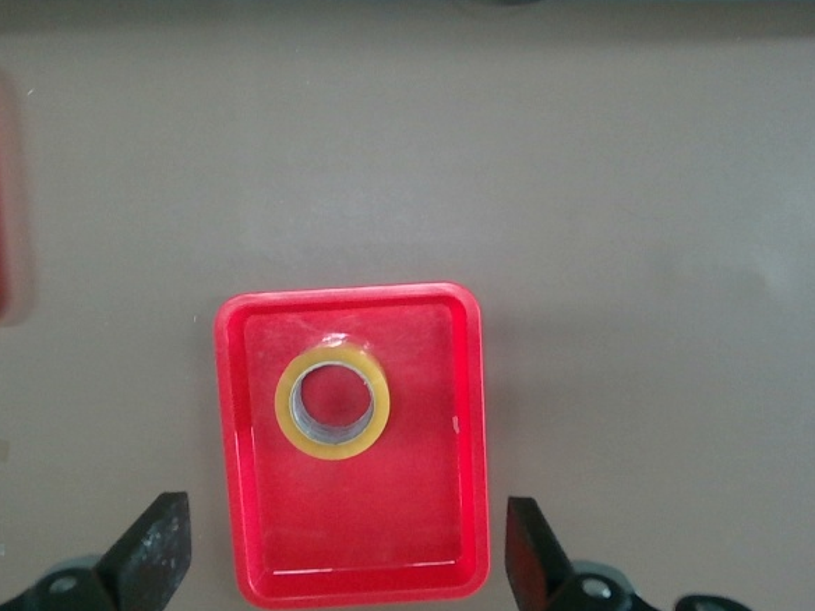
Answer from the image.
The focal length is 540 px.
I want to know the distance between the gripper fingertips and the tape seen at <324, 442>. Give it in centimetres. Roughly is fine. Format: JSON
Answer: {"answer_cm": 37}
